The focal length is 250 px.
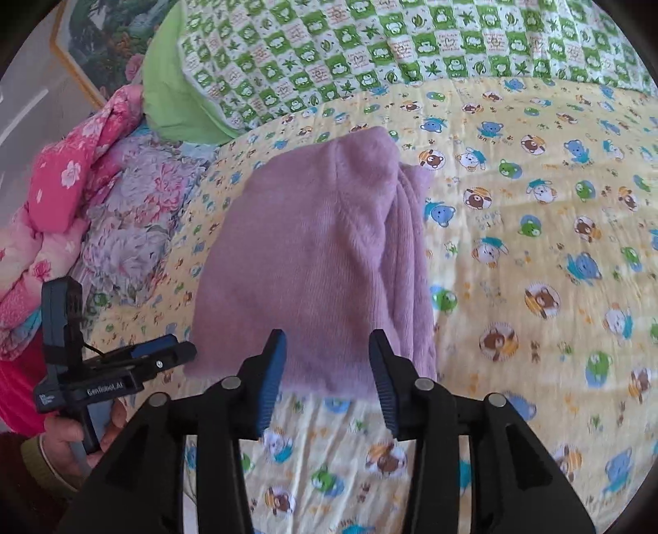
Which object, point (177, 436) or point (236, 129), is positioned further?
point (236, 129)

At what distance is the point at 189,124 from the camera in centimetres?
51.5

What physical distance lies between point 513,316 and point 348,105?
39.3 cm

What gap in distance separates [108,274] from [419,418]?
65.6 centimetres

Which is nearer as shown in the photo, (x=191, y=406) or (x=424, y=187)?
(x=191, y=406)

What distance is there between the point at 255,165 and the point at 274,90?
16.8 cm

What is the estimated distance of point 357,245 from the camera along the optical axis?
172 millimetres

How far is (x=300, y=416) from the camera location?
0.18 metres

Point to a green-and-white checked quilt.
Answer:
(411, 44)

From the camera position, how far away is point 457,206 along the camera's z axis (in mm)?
229

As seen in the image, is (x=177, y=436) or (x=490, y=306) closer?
(x=177, y=436)

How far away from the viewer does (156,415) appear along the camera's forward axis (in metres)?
0.06

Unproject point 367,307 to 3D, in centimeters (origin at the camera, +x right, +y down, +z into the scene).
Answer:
(2.4, 2.1, 14.5)

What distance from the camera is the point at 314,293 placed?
0.17 metres

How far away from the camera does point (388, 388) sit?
0.08 metres

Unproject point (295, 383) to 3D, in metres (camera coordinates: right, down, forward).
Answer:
(-0.021, 0.078, 0.164)

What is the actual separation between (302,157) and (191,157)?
0.47 meters

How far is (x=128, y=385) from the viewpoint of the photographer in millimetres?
125
